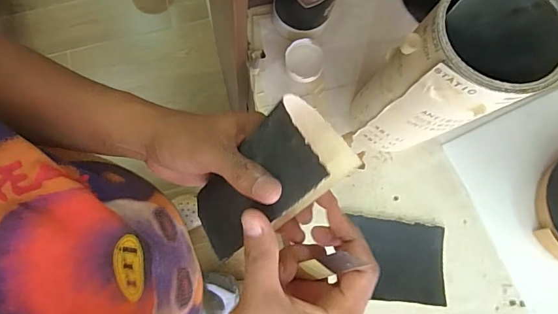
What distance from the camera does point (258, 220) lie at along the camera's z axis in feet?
0.90

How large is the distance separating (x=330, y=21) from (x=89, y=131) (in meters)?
0.46

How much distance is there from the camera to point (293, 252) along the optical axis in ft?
1.09

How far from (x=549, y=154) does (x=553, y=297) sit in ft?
0.70

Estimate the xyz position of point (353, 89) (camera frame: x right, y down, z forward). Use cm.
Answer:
(11.9, -11.1, 67.7)

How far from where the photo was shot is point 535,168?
2.314ft

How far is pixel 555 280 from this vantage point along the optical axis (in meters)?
0.66

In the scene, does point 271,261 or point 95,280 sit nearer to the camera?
point 271,261

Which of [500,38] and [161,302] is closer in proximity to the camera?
[161,302]

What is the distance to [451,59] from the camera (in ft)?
1.19

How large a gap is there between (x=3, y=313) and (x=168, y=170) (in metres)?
0.15

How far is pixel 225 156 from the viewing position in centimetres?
29.4

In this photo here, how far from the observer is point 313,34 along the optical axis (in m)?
0.65

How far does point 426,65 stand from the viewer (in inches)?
15.53

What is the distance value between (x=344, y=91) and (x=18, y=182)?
51.0 cm

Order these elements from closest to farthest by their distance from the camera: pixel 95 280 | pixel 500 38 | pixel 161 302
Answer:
pixel 95 280 → pixel 161 302 → pixel 500 38

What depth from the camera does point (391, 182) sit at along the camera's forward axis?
665 mm

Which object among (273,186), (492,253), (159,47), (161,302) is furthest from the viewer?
(159,47)

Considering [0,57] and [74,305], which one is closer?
[74,305]

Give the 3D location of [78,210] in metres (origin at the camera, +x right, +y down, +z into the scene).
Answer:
(-0.153, 0.041, 0.306)

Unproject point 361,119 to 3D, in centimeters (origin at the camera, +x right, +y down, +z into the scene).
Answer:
(11.7, -5.6, 60.7)

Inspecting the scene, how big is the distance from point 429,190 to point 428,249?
0.288ft

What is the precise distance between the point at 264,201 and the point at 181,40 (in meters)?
1.43
